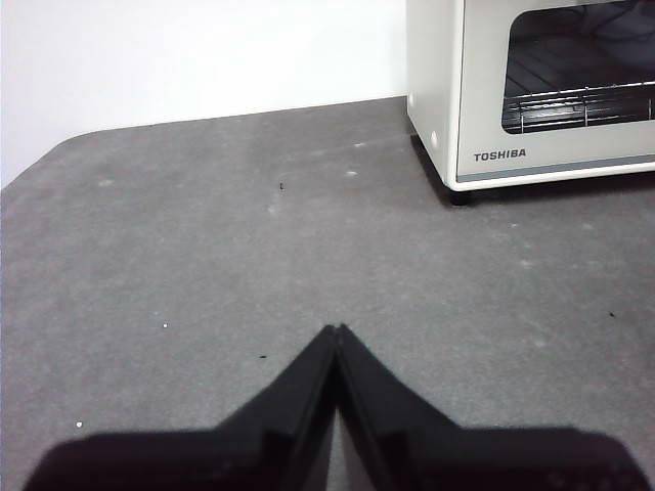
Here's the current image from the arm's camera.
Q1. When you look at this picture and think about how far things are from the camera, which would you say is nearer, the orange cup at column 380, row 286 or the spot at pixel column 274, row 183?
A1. No orange cup in view.

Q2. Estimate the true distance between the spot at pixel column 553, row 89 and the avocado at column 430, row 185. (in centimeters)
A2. No avocado in view.

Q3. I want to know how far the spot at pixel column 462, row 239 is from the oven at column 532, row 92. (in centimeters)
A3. 12.1

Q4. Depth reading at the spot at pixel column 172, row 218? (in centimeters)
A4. 45.0

